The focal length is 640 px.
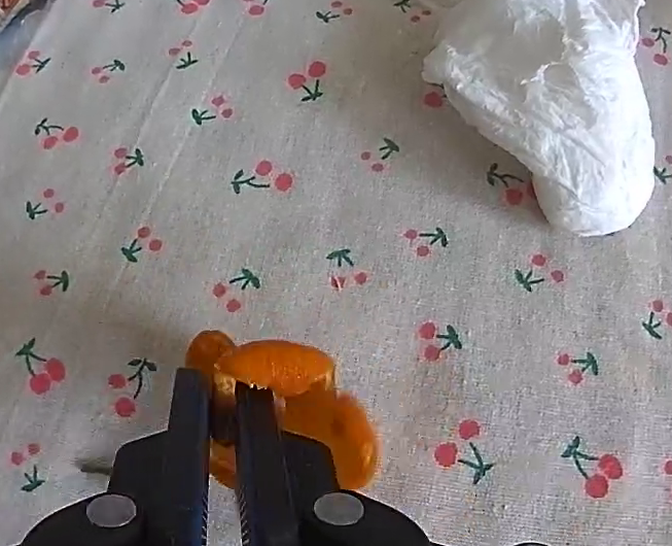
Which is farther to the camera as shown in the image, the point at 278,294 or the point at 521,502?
the point at 278,294

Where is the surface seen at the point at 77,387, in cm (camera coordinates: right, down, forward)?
(-7.2, 3.4, 16.7)

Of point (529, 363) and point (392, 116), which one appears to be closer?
point (529, 363)

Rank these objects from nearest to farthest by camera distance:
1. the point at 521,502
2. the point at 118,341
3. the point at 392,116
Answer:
the point at 521,502 → the point at 118,341 → the point at 392,116

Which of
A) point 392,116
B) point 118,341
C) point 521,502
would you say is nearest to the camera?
point 521,502

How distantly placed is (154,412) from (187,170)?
78 mm

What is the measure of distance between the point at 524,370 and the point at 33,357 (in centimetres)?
13.9

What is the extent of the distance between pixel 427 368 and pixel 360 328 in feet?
0.070

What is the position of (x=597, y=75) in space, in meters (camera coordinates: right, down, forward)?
(0.076, -0.053, 0.164)

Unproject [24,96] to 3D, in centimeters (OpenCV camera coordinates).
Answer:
(-11.7, -6.7, 21.3)

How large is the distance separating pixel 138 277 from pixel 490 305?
102 mm

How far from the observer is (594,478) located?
6.00 inches

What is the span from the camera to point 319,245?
0.603 feet

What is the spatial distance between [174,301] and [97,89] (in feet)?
0.301

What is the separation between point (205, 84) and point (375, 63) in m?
0.060

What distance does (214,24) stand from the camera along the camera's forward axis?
22.3 centimetres

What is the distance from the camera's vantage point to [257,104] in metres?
0.206

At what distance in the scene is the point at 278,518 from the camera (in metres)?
0.081

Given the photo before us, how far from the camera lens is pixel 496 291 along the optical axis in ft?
0.577

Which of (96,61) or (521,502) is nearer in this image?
(521,502)

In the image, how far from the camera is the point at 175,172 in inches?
7.72

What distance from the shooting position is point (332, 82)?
0.209 m

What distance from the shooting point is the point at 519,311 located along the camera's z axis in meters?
0.173
